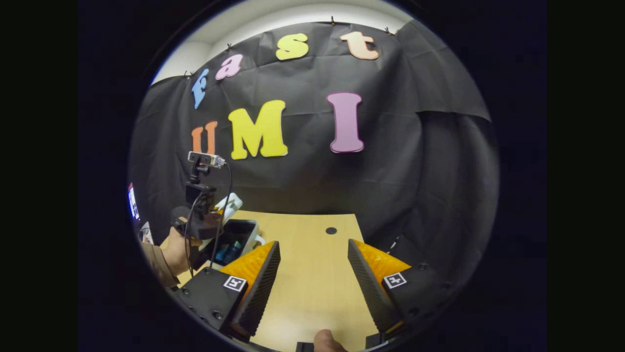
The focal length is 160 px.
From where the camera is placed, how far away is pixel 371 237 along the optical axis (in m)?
0.926

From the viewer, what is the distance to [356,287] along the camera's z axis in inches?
17.62

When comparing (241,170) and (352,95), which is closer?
(352,95)

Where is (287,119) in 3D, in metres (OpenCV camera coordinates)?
(-0.117, -0.390, 0.697)

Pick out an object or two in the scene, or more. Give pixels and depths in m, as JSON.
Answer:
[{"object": "bare light wooden desk", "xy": [312, 249], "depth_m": 0.654}]

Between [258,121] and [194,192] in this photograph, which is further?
[258,121]

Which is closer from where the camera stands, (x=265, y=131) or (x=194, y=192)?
(x=194, y=192)

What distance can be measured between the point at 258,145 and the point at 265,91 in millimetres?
330

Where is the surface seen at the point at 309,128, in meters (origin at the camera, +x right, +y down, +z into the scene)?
(-0.011, -0.328, 0.703)

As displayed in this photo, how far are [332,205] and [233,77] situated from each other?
1.045 metres

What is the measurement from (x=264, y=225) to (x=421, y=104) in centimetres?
112.6

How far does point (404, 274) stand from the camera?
0.073 m

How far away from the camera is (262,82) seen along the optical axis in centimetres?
63.0

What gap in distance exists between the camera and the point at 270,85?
0.635 metres

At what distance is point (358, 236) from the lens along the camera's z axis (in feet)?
2.340

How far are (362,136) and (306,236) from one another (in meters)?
0.604

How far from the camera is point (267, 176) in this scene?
81.0cm

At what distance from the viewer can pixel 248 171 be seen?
809mm
